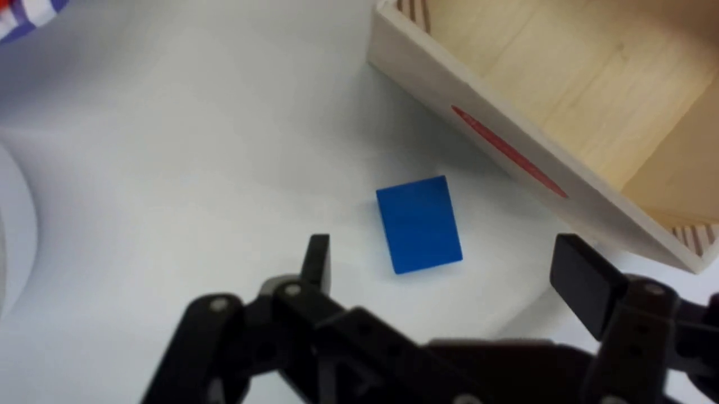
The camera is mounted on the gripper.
Before I do anything, I need to know how wide the blue block is. Answer in centimetres. Roughly is fine. Leave out the unit. Answer: 3
distance the wooden box at pixel (573,73) and the blue block at pixel (419,224)
Answer in centimetres. Roughly is fine. Leave out the unit. Answer: 10
